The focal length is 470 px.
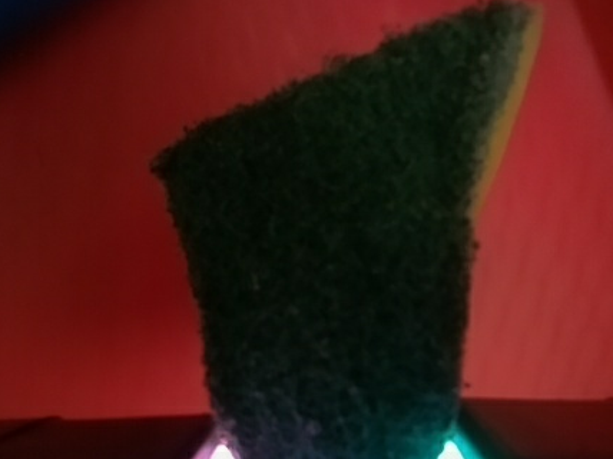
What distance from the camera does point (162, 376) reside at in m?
0.12

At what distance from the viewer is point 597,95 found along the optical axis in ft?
0.40

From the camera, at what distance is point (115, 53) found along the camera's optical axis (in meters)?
0.11

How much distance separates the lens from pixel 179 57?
4.34 inches

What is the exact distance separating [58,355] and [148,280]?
3.1 cm

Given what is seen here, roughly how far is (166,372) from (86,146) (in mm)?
59

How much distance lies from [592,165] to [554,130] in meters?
0.01

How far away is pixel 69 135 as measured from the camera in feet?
0.36

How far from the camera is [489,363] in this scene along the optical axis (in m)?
0.13

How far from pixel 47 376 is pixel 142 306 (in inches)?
1.23

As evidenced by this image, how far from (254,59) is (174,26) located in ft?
0.06

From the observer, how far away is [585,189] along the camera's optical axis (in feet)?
0.41

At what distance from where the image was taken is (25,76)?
10.7 cm

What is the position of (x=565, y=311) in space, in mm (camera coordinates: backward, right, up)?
(-129, 73, -23)

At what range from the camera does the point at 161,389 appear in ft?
0.40

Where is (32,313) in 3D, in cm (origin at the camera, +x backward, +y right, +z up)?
(-11.4, -6.8, -2.1)

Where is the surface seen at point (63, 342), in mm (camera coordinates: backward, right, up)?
(-116, -62, -28)
